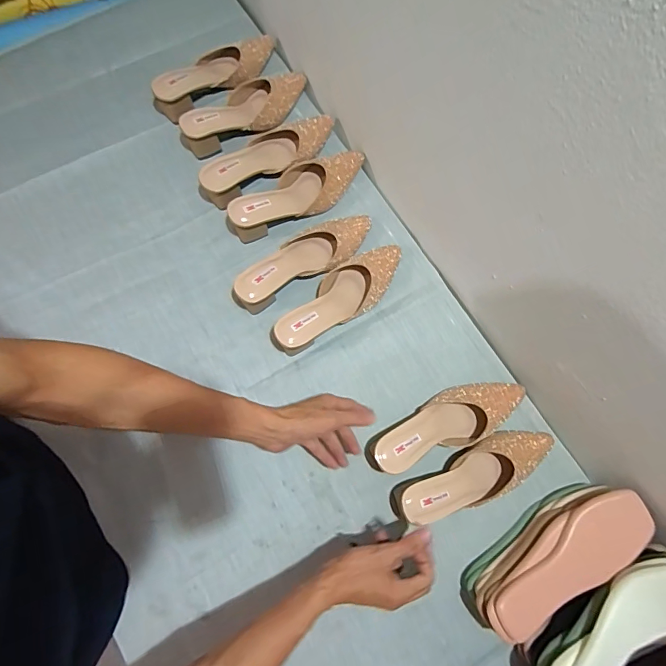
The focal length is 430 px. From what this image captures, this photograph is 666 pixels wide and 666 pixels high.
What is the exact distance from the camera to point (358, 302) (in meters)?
0.697

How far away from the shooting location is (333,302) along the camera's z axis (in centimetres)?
68.3

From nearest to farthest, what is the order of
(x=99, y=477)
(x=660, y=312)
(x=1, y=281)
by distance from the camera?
1. (x=660, y=312)
2. (x=99, y=477)
3. (x=1, y=281)

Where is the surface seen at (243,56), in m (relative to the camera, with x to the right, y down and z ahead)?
(-0.173, -0.535, 0.828)

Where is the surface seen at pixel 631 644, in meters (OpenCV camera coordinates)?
(0.365, 0.381, 0.524)

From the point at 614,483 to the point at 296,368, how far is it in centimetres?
49.0

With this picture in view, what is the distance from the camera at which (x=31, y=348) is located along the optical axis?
0.369 m

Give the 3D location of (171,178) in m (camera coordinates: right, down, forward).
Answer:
(-0.297, -0.285, 0.787)

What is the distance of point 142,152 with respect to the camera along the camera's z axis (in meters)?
0.802

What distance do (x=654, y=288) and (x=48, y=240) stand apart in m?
0.866

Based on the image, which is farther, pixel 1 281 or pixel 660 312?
pixel 1 281

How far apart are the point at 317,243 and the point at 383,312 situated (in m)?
0.161

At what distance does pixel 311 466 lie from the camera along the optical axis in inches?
26.04

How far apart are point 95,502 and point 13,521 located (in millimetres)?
269

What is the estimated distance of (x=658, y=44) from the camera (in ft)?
0.927

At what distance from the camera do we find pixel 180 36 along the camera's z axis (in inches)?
34.53

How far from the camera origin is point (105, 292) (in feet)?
2.365

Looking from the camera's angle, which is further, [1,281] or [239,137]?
[239,137]

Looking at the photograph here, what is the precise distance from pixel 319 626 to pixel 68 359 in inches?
19.49

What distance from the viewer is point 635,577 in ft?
1.776

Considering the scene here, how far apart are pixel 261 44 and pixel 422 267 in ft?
1.796

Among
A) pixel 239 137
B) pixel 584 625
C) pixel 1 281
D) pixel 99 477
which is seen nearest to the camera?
pixel 584 625

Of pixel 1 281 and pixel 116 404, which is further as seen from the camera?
pixel 1 281
